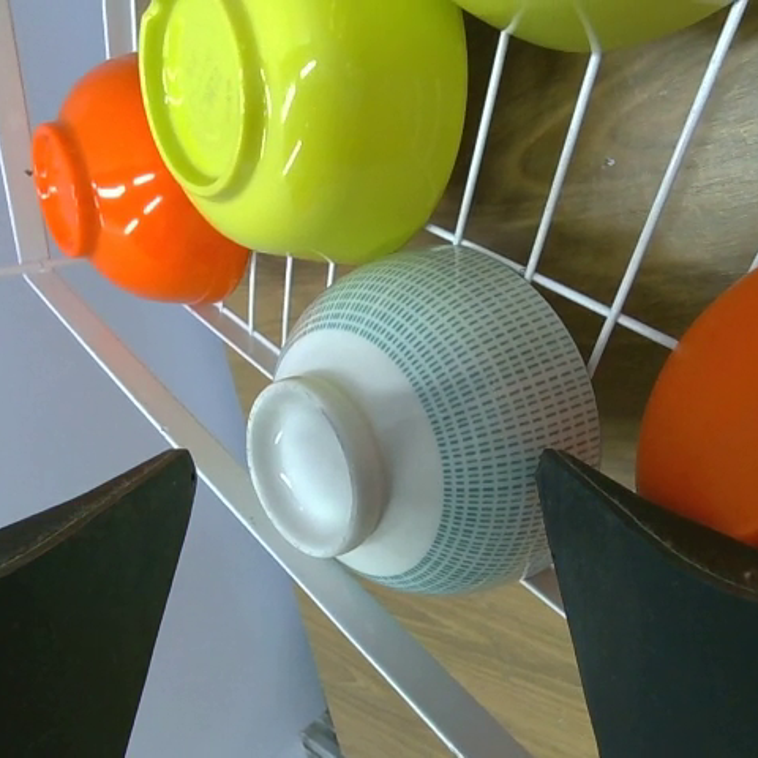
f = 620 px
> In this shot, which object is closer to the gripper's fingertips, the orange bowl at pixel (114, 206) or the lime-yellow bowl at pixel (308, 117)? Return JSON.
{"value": "lime-yellow bowl"}
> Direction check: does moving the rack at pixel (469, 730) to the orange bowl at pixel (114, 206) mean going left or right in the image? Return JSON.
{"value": "left"}
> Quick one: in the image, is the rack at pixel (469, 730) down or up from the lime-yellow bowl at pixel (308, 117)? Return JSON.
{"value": "down"}
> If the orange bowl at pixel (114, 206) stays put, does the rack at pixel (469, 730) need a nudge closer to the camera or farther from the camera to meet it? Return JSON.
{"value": "farther"}
